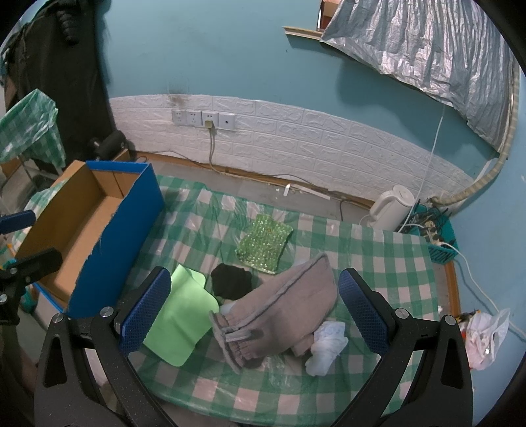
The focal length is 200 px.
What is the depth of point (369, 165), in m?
0.795
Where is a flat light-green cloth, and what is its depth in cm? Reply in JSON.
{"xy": [179, 315], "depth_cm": 27.4}
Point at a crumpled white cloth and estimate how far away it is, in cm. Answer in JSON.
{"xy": [325, 348], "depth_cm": 22.9}
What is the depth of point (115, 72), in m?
0.704
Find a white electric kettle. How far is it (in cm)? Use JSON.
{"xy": [391, 207], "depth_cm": 69.9}
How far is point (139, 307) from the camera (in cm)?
7.0
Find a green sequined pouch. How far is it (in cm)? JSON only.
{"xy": [265, 243], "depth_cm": 36.9}
